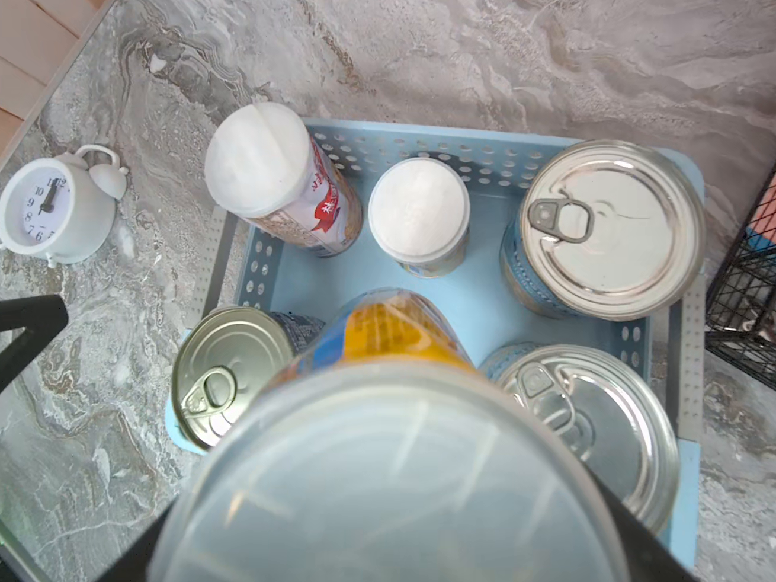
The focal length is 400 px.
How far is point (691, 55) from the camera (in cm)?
32.7
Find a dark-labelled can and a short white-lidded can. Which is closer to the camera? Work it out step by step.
Dark-labelled can: at (225, 372), depth ≈ 22.1 cm
Short white-lidded can: at (419, 209), depth ≈ 25.5 cm
Comparison: 22.1 < 25.5
Answer: dark-labelled can
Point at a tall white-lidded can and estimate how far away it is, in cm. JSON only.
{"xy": [259, 163], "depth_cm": 23.3}
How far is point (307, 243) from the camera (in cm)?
29.5
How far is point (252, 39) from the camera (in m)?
0.409
